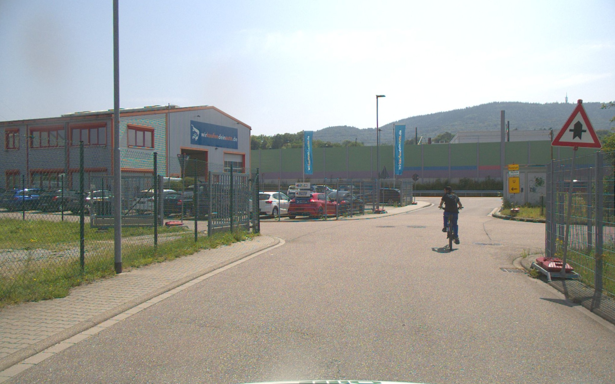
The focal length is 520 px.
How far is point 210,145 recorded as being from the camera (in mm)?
49841

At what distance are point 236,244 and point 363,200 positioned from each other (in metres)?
19.8

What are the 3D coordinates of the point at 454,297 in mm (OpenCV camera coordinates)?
(2053, 1500, 7502)

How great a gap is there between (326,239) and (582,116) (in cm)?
821

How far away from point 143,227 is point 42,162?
86.0 ft

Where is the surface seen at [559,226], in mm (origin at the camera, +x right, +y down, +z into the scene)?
(5003, 729, 10486)

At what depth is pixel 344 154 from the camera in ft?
256

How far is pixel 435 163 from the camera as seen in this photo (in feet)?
238

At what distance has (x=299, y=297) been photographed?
7.23 m

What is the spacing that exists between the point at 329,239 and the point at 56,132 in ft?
122

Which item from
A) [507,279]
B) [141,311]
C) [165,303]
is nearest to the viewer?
[141,311]

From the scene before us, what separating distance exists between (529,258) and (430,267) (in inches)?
120

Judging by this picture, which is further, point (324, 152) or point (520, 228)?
point (324, 152)

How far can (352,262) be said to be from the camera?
422 inches

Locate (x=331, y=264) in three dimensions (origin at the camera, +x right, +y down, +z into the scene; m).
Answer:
(0.38, 1.45, 10.42)

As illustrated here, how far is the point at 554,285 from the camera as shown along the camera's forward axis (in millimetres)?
8655

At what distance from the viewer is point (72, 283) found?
24.5 feet

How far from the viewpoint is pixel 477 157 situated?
2773 inches

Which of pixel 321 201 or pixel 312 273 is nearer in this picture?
pixel 312 273

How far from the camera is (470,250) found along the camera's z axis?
43.5ft

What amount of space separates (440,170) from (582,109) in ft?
213

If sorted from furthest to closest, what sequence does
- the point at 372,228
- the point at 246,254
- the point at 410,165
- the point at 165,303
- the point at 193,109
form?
the point at 410,165 > the point at 193,109 > the point at 372,228 > the point at 246,254 > the point at 165,303

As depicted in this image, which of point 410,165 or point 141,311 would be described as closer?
point 141,311
